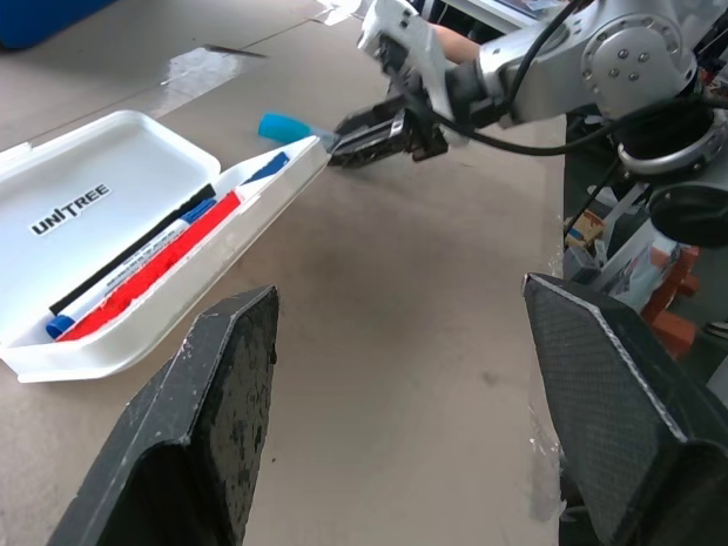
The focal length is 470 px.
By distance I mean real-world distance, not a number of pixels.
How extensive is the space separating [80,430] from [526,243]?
33.8cm

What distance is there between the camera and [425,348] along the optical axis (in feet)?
0.916

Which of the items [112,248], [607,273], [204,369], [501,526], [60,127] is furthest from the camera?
[607,273]

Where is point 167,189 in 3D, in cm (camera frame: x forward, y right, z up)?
(29.1, -12.4, 5.3)

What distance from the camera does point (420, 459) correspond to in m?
0.228

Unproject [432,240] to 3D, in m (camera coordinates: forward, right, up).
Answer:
(0.355, 0.052, 0.025)

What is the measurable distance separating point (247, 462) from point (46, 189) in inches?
10.30

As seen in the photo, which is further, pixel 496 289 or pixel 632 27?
pixel 496 289

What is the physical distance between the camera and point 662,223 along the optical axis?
12.47 inches

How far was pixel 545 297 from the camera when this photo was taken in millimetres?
92

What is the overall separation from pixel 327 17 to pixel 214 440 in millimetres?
697

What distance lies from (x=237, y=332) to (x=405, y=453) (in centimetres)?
17.8

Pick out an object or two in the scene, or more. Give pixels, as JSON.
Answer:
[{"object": "blue-ended pen", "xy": [199, 210]}]

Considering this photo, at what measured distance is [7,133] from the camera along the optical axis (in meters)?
0.286

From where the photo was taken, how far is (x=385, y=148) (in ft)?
1.131

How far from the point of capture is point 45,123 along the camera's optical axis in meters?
0.305

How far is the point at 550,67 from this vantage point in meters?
0.291
